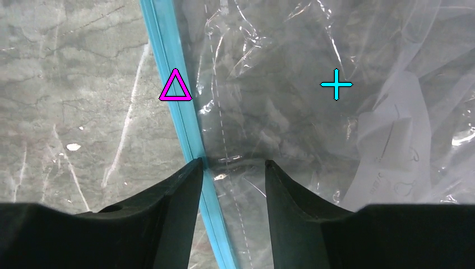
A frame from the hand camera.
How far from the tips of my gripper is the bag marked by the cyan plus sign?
The fingertips are 7.5 centimetres from the bag marked by the cyan plus sign.
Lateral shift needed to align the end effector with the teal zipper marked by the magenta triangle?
My estimate is 3.0 centimetres left.
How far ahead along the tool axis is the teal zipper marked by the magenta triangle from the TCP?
The teal zipper marked by the magenta triangle is 2.1 centimetres ahead.
